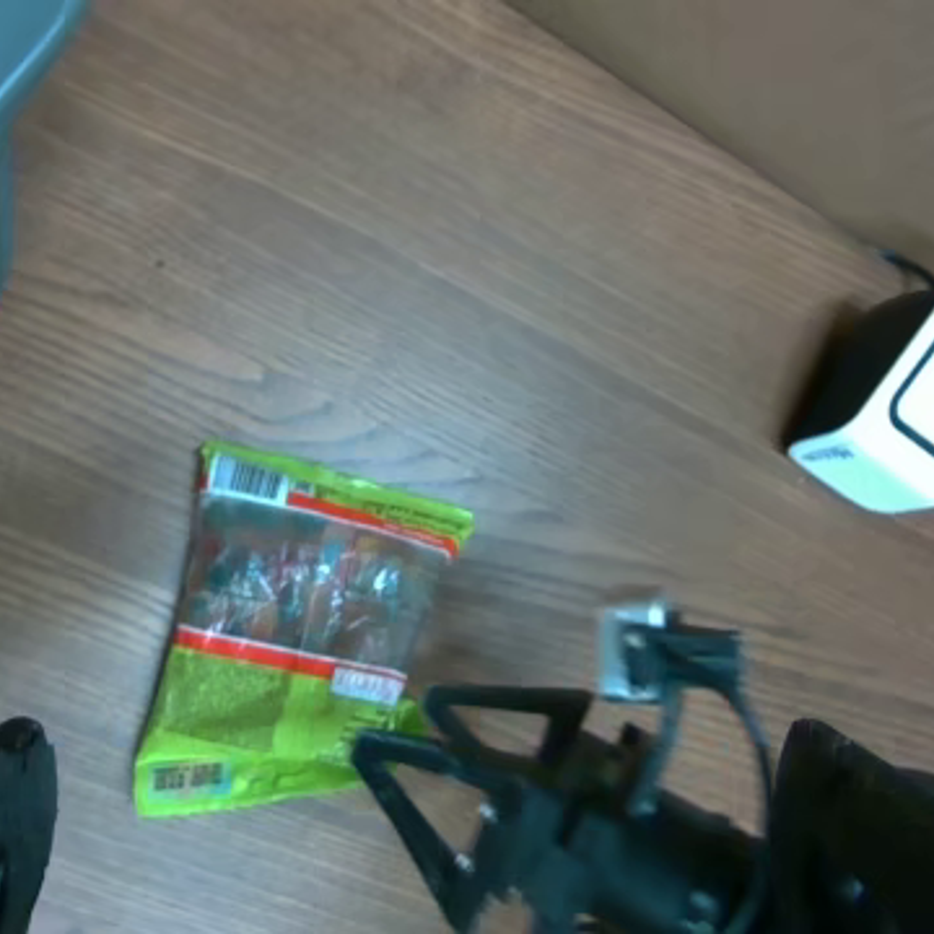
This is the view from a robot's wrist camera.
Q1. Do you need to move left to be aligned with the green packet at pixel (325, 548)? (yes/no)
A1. Yes

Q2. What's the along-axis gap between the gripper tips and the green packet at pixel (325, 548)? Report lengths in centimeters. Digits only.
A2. 27.7

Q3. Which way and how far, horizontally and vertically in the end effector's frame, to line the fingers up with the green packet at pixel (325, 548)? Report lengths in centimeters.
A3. 3.6 left, 14.1 down

